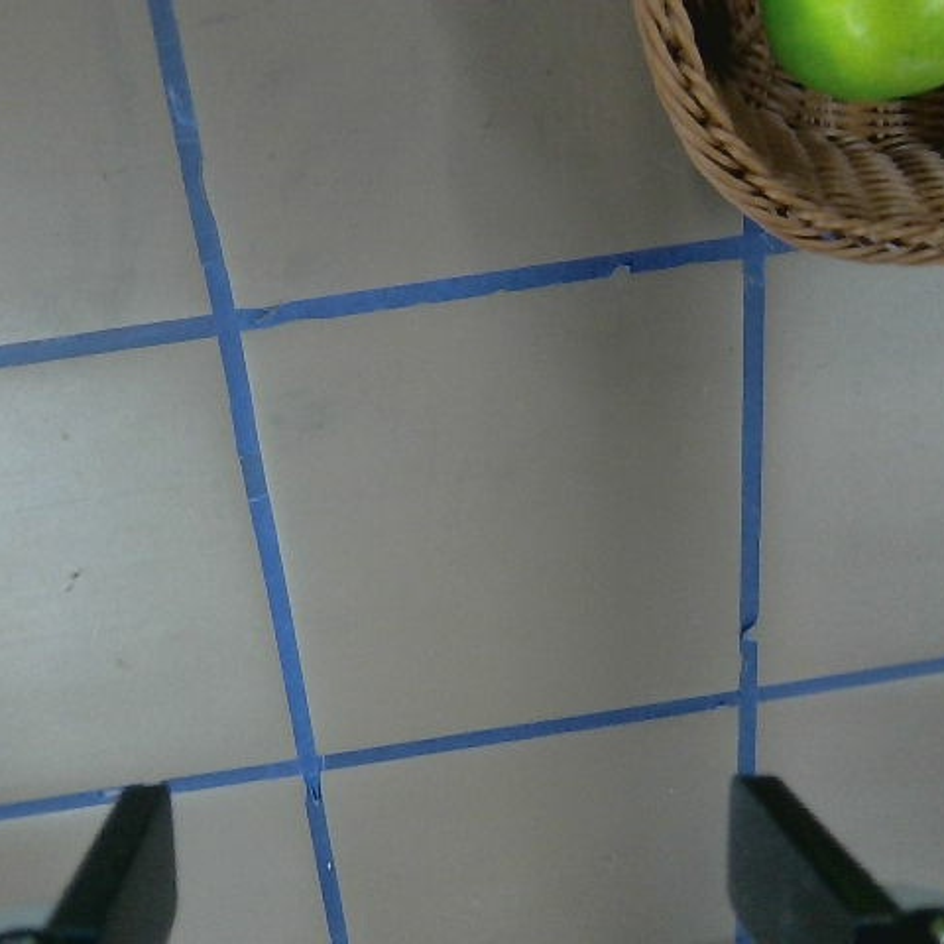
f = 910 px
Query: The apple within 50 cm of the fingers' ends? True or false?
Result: true
